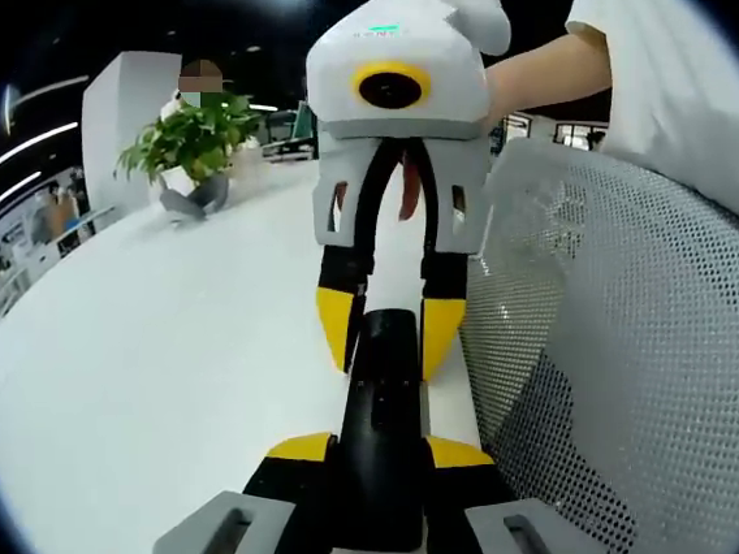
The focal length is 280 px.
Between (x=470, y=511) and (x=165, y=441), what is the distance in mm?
166

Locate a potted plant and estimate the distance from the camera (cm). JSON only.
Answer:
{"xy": [193, 147], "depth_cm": 47.8}

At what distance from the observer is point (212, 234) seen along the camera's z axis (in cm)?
41.0

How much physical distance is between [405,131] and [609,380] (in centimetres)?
15.2

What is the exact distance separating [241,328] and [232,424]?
90 mm

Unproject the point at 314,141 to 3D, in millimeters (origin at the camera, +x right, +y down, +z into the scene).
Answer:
(-351, -857, 1554)

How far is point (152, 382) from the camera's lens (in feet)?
0.479

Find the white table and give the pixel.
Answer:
(147,355)

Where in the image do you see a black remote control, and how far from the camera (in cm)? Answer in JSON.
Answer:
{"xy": [381, 394], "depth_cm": 12.2}

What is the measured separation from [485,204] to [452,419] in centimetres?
11.3

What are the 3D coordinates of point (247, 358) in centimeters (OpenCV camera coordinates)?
(-8.7, 5.6, 17.5)

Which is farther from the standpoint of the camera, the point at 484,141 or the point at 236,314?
the point at 236,314

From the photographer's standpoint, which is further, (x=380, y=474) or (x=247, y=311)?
(x=247, y=311)

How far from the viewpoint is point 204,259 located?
1.062 feet

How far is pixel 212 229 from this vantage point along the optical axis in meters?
0.437

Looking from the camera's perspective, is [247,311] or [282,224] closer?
[247,311]

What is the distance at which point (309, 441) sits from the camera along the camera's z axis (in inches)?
3.59

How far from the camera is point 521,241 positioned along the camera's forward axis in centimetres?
18.9

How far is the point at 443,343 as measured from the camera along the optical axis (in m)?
0.152

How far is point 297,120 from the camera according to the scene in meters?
1.472
